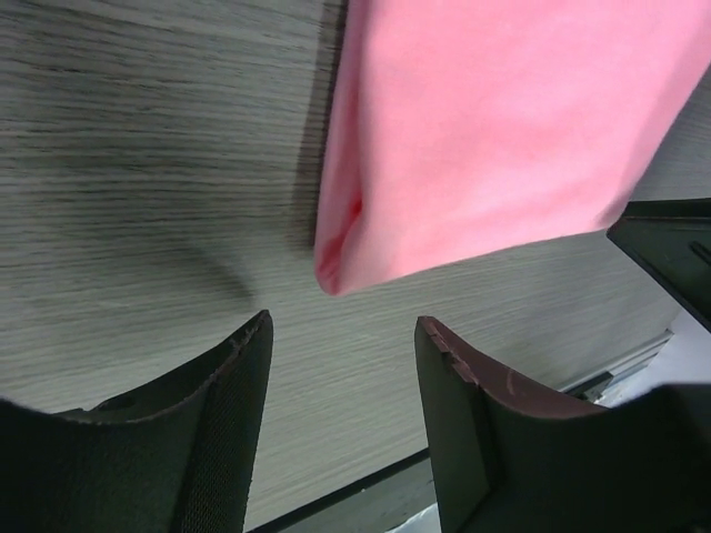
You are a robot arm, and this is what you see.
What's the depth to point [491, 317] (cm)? Approximately 27.2 centimetres.
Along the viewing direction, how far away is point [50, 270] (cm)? I'd say 10.9 centimetres.
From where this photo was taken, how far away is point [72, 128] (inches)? Estimated at 3.7 inches.
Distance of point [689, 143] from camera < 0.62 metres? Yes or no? Yes
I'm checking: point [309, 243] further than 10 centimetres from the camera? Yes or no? Yes
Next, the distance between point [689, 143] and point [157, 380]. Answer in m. About 0.347 metres apart.
